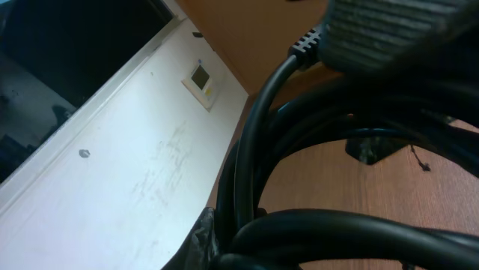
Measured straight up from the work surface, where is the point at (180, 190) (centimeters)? 9.5 cm
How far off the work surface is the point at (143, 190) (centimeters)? 18.4 cm
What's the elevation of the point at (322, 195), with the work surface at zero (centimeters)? 0.0 cm
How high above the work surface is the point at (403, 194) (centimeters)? 0.0 cm
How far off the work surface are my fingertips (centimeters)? 34.6 cm
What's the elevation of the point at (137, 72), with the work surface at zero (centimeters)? 36.0 cm
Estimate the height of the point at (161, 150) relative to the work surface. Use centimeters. 19.5 cm
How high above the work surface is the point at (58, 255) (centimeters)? 25.6 cm
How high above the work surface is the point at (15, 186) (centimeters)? 37.5 cm
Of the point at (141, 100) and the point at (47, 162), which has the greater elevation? the point at (47, 162)
